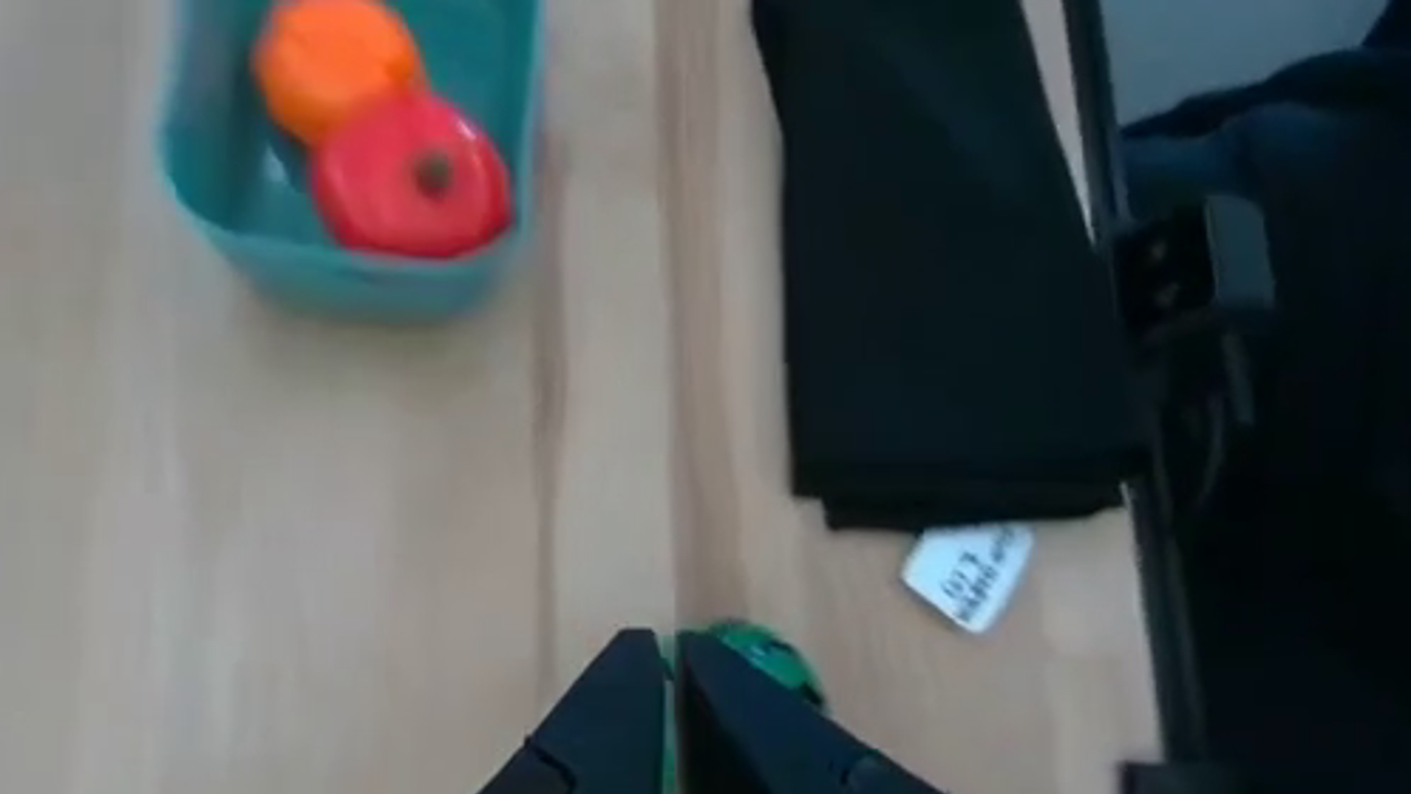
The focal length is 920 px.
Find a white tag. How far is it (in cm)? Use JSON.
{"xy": [964, 568], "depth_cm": 32.4}
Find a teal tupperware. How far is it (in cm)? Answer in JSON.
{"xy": [233, 165], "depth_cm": 29.0}
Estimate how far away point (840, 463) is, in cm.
31.6
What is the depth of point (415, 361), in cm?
30.4
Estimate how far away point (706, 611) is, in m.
0.308
